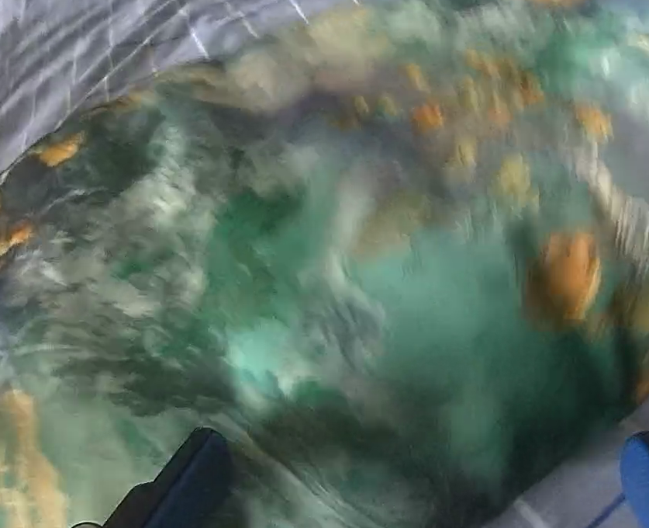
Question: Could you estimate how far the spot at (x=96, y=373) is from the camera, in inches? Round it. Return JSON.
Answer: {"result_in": 5}

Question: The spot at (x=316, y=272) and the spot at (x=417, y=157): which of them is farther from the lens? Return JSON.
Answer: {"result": "spot at (x=417, y=157)"}

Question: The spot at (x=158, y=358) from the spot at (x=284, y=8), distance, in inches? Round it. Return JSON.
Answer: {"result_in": 17}

